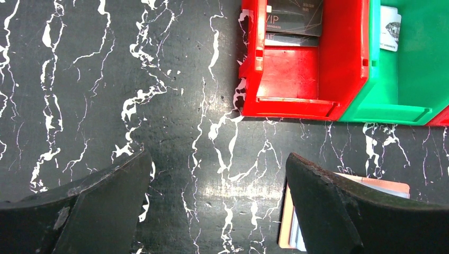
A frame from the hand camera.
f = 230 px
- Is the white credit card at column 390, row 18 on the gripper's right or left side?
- Confirmed: right.
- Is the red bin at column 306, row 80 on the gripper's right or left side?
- Confirmed: right.
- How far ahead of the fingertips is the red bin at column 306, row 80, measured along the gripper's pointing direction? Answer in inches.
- About 6.4 in.
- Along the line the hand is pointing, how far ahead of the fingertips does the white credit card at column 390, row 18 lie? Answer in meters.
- Looks like 0.241 m.
